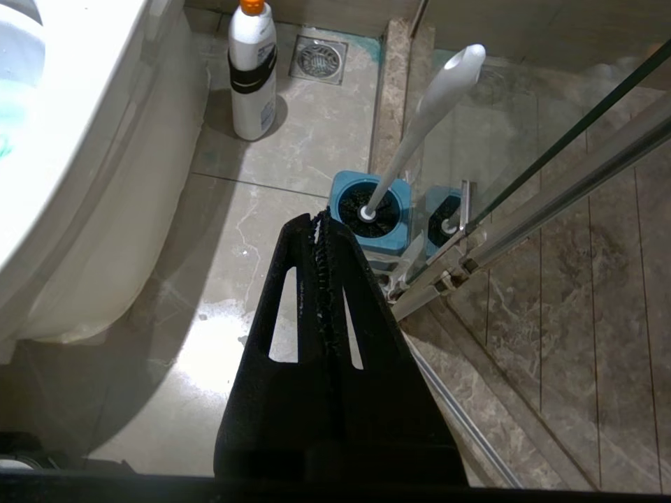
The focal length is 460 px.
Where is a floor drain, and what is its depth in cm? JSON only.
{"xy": [320, 54], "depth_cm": 81.9}
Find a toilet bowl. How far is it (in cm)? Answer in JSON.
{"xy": [12, 107], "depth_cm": 51.7}
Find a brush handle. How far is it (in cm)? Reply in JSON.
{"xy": [453, 81], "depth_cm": 31.7}
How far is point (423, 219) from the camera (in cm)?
48.4
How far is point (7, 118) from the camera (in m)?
0.52
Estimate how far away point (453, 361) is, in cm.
59.8
